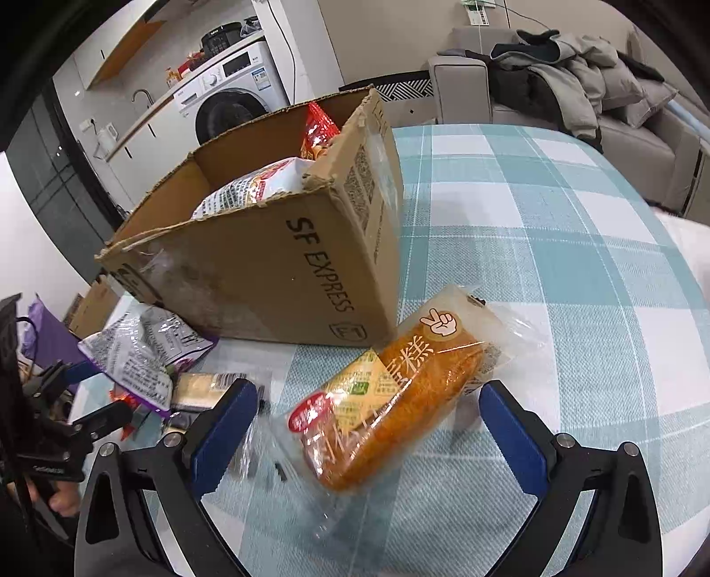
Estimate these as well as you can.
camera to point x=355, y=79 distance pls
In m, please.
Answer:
1.517
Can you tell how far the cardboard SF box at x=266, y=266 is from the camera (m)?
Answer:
0.116
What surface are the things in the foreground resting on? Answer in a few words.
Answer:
A table with a blue and white checked cloth
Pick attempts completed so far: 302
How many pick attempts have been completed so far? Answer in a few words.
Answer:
302 pick attempts
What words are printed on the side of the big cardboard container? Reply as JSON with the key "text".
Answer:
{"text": "SF EXPRESS"}
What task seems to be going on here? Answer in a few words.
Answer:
Picking up packaged snacks
